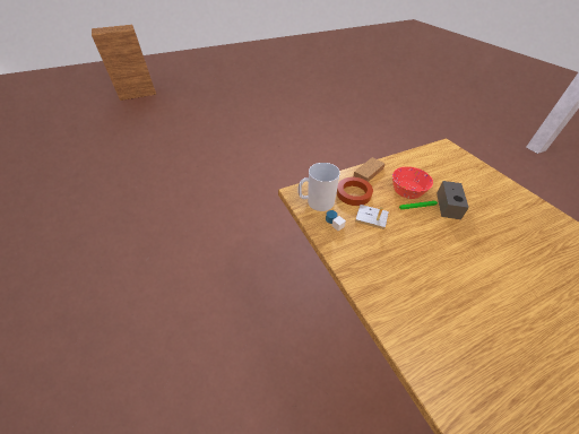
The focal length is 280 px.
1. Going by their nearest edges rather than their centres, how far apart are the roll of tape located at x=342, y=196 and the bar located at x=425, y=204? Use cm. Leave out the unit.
8.7
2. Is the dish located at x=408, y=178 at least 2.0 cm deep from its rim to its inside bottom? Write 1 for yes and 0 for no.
1
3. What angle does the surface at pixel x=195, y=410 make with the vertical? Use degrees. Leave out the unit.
90
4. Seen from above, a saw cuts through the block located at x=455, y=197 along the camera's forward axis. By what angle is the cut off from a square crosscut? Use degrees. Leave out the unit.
77
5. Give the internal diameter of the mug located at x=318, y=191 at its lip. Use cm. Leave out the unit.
8.5
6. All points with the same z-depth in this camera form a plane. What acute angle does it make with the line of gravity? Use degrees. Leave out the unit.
47
